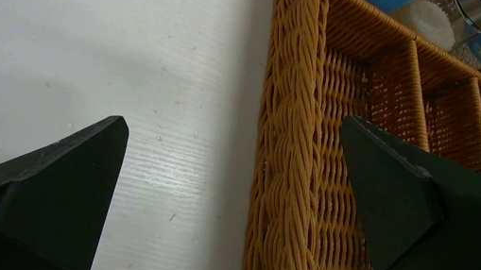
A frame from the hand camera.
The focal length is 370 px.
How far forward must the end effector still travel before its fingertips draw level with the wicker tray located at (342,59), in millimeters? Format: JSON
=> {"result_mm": 136}
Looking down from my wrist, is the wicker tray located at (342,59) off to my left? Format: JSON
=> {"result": false}
